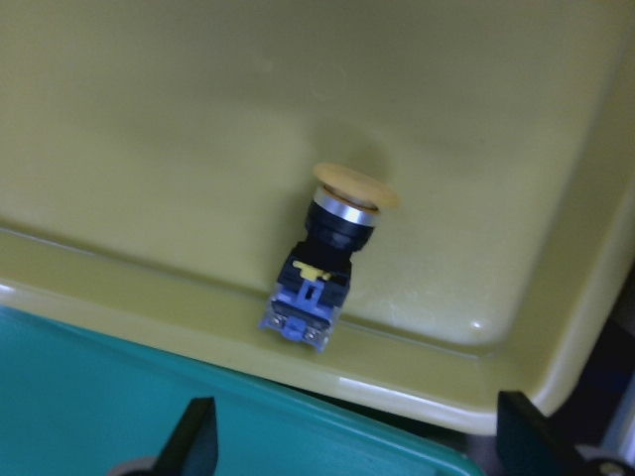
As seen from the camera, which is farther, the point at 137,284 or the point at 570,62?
the point at 137,284

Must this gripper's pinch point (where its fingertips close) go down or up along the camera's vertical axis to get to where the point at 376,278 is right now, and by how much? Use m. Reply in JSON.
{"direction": "up", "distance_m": 0.038}

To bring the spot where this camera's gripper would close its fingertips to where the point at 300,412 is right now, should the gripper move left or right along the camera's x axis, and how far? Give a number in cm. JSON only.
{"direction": "left", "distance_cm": 2.1}

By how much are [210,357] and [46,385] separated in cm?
11.7

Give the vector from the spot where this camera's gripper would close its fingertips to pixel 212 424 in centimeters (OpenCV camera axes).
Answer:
(-4.4, -0.1, -2.0)

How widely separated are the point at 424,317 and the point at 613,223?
0.090 metres

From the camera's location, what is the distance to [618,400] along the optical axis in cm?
18.6

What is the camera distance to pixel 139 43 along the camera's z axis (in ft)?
0.679

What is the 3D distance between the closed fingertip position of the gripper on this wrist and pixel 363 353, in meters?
0.057

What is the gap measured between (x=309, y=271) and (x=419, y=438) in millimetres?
102

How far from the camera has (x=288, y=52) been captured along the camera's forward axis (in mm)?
202

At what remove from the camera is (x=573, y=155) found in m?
0.200

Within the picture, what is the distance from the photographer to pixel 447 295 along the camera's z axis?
22.2 cm

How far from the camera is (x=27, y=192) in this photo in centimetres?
23.0

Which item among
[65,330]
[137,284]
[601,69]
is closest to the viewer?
[601,69]

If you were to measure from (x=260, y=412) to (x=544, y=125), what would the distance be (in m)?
0.198

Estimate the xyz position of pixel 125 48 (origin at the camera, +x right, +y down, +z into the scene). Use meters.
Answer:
(-0.088, -0.086, 0.208)

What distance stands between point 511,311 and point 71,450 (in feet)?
0.836

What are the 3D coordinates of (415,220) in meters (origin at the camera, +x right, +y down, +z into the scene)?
(0.044, -0.008, 0.215)

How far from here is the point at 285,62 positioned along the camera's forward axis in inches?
7.98

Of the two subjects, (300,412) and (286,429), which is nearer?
(300,412)

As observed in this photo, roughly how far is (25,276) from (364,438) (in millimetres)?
176

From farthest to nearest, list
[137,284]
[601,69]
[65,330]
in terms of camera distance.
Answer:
[65,330], [137,284], [601,69]

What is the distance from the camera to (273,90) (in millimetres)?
206

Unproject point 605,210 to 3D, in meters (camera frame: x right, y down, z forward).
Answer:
(0.114, -0.011, 0.183)

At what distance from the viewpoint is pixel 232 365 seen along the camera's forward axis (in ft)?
0.688

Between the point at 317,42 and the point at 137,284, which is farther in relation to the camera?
the point at 137,284
